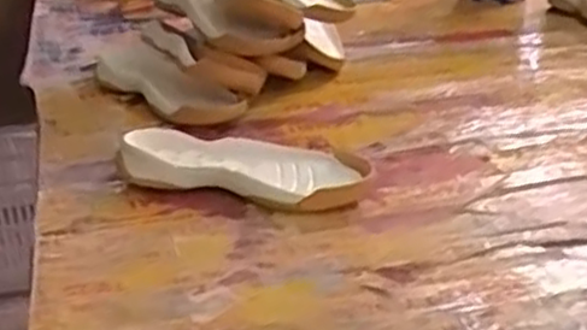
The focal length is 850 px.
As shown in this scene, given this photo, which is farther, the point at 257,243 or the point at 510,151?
the point at 510,151

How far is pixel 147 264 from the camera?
0.714 m

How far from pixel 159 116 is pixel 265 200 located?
9.49 inches

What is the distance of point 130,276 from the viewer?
697 millimetres

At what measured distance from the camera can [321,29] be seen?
1.136m

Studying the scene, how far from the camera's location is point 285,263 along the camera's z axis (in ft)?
2.346

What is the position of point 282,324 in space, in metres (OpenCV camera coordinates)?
(-0.008, 0.122, 0.640)

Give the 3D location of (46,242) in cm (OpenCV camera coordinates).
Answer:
(-22.2, 7.0, 75.4)

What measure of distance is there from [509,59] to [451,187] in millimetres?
404

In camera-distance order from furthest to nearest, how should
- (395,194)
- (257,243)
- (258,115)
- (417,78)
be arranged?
(417,78) > (258,115) > (395,194) > (257,243)

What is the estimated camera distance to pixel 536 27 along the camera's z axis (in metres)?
1.320

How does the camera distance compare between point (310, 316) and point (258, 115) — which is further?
point (258, 115)

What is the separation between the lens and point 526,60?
1.176 m

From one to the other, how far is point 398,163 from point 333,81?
0.756 feet

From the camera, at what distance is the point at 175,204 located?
0.804 metres

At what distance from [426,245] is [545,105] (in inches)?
14.48

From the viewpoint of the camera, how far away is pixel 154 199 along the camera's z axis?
816mm

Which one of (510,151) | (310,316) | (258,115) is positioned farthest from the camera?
(258,115)

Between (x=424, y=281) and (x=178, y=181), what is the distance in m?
0.267

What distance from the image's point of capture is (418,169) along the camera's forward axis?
0.875 m

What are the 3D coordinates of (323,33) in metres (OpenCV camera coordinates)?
(0.040, -0.177, 1.143)

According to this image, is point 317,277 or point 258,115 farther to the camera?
point 258,115

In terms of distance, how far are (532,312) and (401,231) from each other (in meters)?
0.149
